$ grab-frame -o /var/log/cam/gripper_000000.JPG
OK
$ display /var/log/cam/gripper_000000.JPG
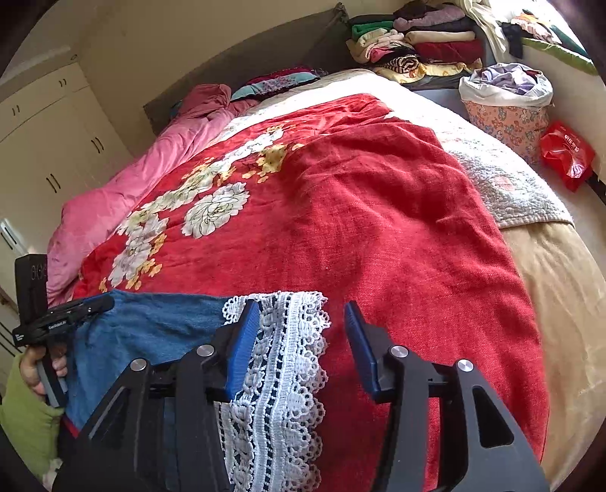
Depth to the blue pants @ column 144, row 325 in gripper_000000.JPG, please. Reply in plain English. I'd say 16.9 cm.
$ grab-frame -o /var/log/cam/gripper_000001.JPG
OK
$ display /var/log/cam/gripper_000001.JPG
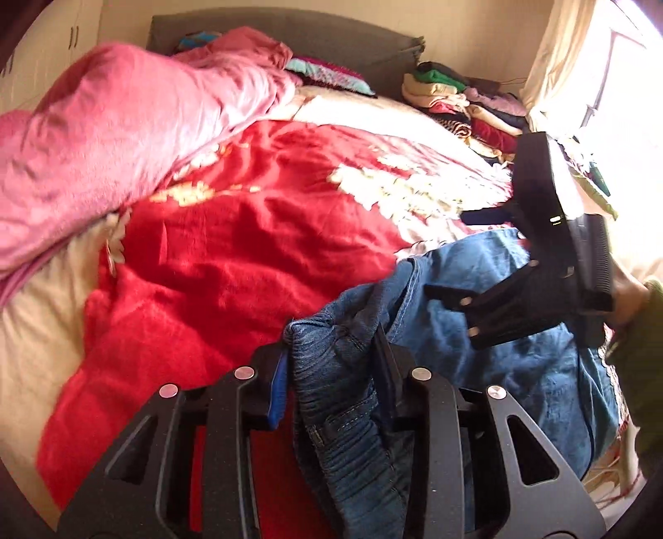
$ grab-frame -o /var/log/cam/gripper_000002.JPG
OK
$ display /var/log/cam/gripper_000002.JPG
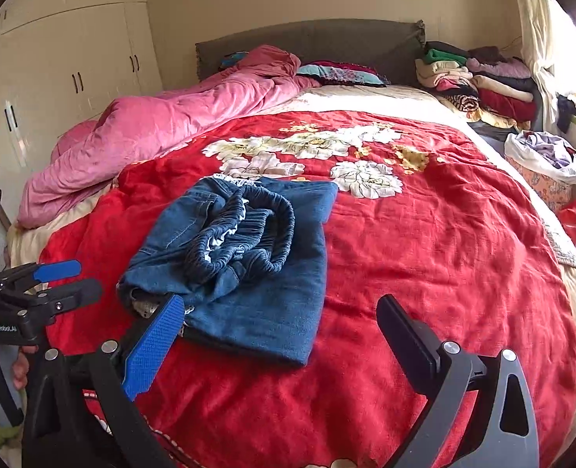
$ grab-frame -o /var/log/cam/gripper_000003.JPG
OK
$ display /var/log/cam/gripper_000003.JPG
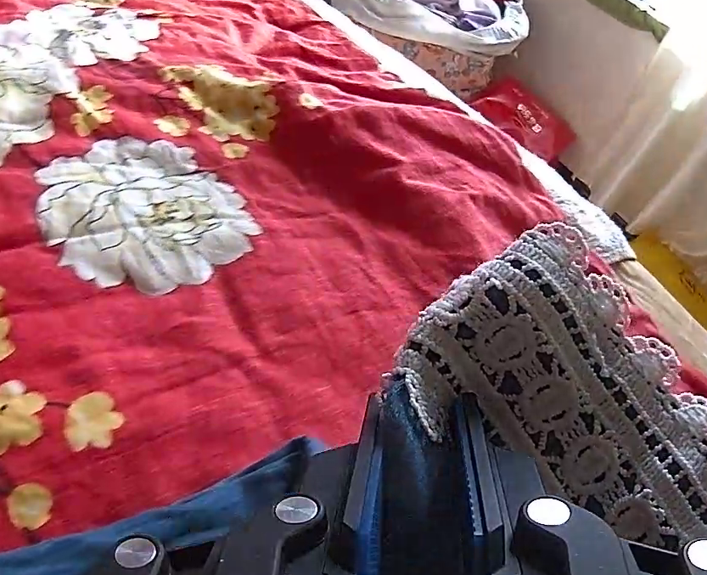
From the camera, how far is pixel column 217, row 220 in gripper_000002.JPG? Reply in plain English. Roughly 20.4 cm from the viewpoint.
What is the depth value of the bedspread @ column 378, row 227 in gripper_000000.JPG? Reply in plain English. I'd estimate 15.9 cm.
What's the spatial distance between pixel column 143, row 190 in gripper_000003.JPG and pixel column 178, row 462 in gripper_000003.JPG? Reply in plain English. That's roughly 14.3 cm.
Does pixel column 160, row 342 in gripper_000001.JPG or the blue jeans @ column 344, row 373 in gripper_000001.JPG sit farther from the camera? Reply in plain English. I'd go with pixel column 160, row 342 in gripper_000001.JPG.
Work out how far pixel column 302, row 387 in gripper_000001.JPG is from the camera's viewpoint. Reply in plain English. Around 10.8 cm.
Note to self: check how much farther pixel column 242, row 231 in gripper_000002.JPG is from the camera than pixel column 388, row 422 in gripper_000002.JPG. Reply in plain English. 9.5 cm, approximately.
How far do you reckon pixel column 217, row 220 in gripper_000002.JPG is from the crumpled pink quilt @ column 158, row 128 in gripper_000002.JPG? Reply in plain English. Roughly 52.0 cm.
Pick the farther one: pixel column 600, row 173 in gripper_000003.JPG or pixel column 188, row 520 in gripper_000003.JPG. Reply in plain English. That would be pixel column 600, row 173 in gripper_000003.JPG.
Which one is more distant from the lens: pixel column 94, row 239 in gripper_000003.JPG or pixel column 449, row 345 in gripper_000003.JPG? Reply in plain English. My answer is pixel column 94, row 239 in gripper_000003.JPG.
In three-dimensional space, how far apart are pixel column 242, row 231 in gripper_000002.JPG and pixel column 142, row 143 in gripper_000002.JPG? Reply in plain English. roughly 51.7 cm
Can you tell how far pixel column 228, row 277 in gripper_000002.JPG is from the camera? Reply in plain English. It's roughly 18.2 cm from the lens.
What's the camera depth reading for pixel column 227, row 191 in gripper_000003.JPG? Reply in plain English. It's about 27.5 cm away.
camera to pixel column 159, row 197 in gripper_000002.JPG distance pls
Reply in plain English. It's roughly 37.4 cm from the lens.
